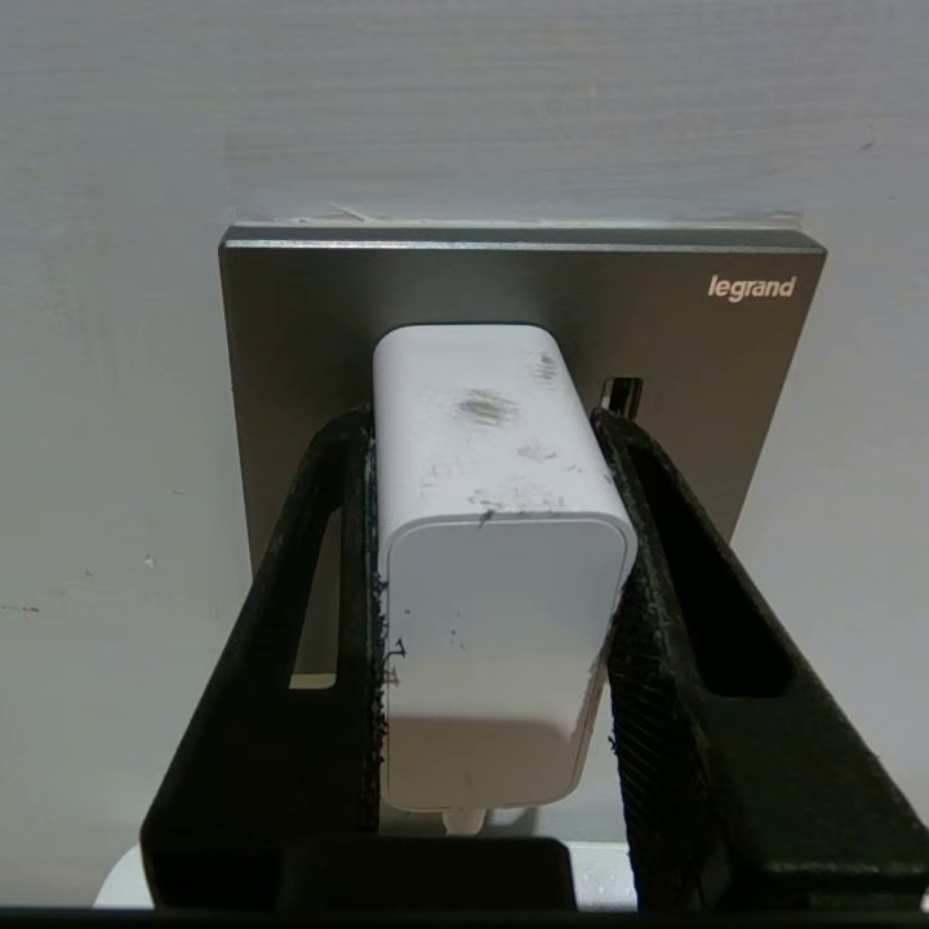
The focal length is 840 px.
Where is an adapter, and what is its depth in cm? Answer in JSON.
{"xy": [502, 569], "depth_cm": 9.7}
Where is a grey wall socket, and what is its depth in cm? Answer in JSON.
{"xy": [309, 310], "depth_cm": 11.8}
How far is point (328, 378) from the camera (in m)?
0.12
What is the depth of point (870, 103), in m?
0.11
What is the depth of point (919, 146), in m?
0.12
